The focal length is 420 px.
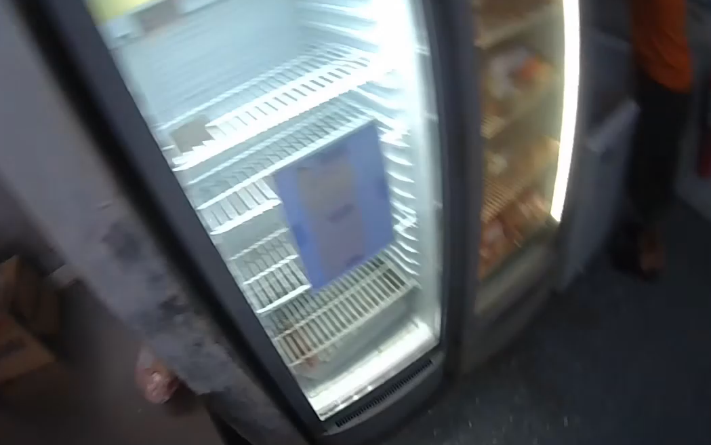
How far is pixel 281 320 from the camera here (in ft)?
4.072

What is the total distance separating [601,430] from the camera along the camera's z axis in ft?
4.387

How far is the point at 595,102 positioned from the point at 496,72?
58.1 cm

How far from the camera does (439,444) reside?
1.373 meters

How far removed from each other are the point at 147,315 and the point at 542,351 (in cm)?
151.7

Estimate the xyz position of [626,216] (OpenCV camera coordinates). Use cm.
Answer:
(113.8, -2.4, 146.5)

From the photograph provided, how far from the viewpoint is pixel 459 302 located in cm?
125.2

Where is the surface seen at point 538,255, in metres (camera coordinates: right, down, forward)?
(0.717, 0.124, 1.503)

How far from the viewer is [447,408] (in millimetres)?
1466

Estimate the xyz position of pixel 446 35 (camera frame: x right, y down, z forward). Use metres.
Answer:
(0.172, -0.317, 0.665)

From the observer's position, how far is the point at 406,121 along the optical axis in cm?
83.8

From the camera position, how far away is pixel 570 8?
0.941 metres

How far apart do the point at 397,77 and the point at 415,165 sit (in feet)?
0.760

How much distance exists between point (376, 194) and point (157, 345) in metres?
0.487

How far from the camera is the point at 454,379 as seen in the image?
1494 mm

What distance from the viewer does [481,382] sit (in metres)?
1.498
